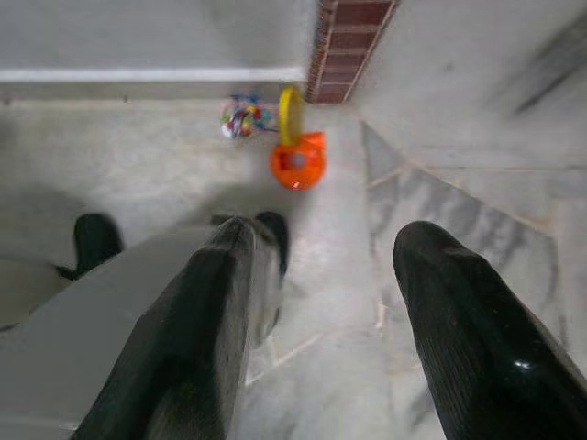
(1) The point at (357, 334) and the point at (374, 31): which is further from the camera?
Options: the point at (357, 334) | the point at (374, 31)
Solution: the point at (357, 334)
(2) Would the point at (367, 157) be more than 80 cm from the camera in this shot?
Options: Yes | No
Solution: No
(3) Determine the distance from the point at (366, 253) to the point at (359, 26).
Options: 23.5 cm | 14.0 cm | 39.5 cm
Solution: 39.5 cm
(4) At what distance from the camera does the point at (366, 253) appear?
Options: 124.0 cm | 238.6 cm | 64.5 cm
Solution: 64.5 cm
